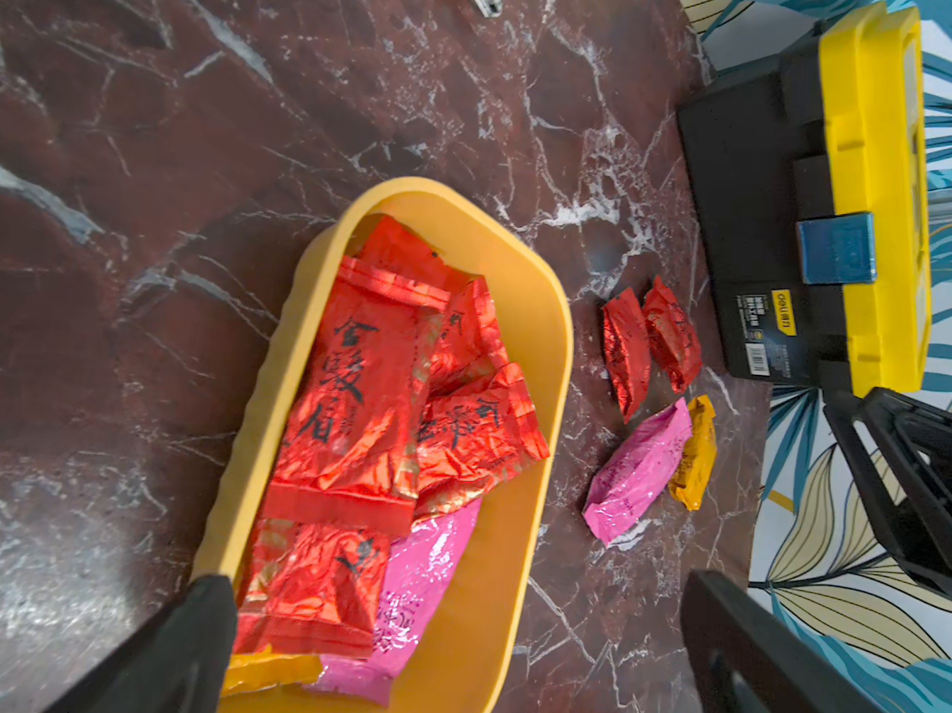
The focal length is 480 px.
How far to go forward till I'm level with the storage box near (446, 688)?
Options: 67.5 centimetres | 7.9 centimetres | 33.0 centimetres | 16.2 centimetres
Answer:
7.9 centimetres
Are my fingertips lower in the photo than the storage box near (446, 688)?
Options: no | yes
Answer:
no
